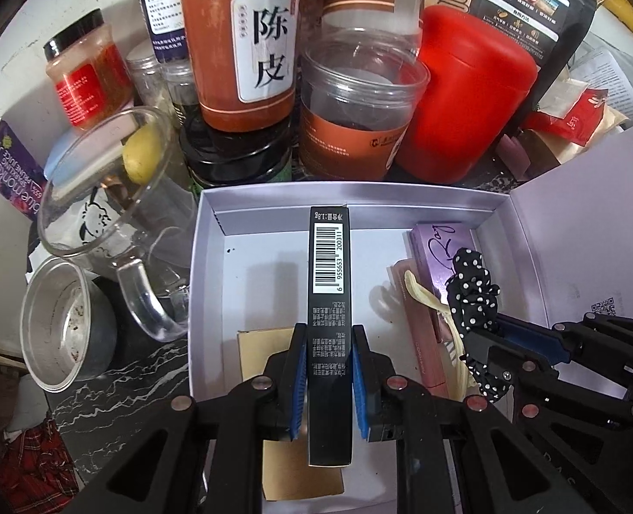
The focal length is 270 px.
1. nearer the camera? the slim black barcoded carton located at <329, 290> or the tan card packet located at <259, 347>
the slim black barcoded carton
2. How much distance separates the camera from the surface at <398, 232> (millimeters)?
203 mm
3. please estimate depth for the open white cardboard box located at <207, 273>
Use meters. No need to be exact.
0.15 m
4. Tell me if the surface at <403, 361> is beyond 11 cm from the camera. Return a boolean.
true
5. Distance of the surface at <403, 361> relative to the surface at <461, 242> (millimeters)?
101 mm
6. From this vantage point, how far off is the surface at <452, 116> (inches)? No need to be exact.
6 in
